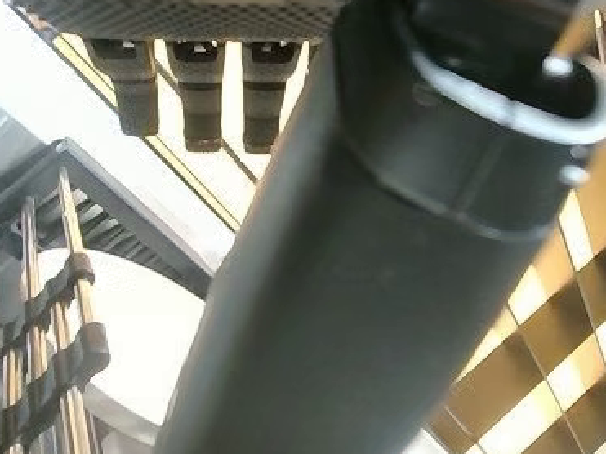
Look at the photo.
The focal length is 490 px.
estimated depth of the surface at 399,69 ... 5.3 cm
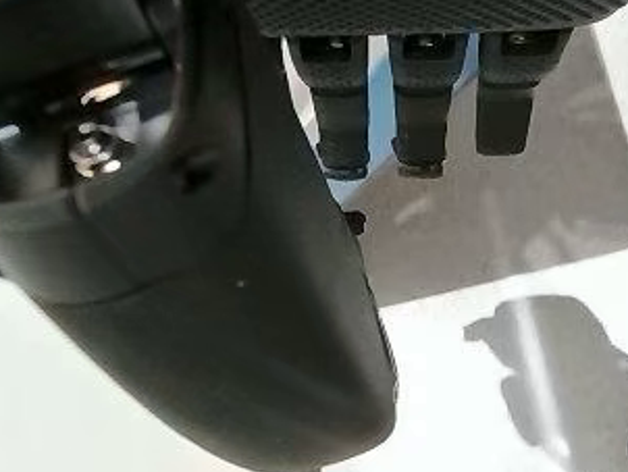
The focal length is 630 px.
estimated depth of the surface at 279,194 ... 6.4 cm
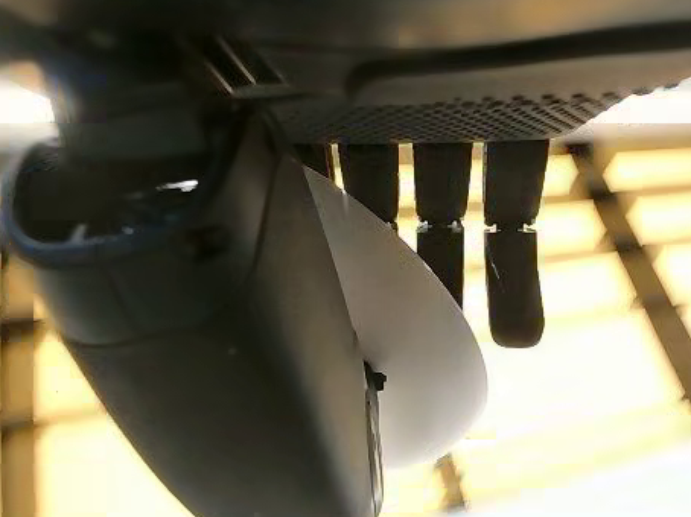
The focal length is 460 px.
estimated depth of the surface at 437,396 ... 12.7 cm
